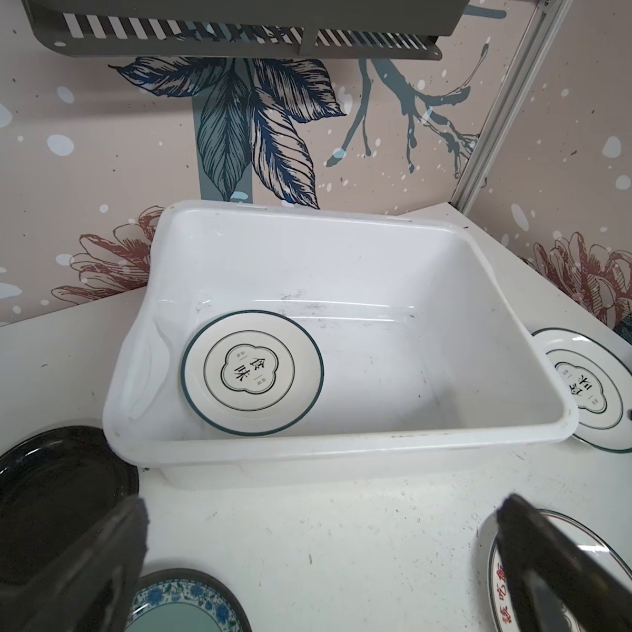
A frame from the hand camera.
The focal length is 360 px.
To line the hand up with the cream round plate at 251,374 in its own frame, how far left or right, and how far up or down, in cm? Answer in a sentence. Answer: The sideways and vertical offset from the gripper's axis to the cream round plate at 251,374 is 8.7 cm left and 19.4 cm down.
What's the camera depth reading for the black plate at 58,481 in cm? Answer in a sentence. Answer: The distance between the lens and the black plate at 58,481 is 35.1 cm.
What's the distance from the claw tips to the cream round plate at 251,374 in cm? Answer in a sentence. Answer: The straight-line distance between the gripper tips and the cream round plate at 251,374 is 38.6 cm.
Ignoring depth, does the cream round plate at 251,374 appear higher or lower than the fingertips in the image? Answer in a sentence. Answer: The cream round plate at 251,374 is higher in the image.
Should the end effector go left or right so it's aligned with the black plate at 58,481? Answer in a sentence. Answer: To center on the black plate at 58,481, the arm must translate left.
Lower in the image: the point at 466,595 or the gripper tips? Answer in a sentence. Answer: In the image, the point at 466,595 appears lower than the gripper tips.
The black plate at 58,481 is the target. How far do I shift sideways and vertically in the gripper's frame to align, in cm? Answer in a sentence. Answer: Aligning the claw with the black plate at 58,481 in the gripper frame takes 25.7 cm left and 21.3 cm down.
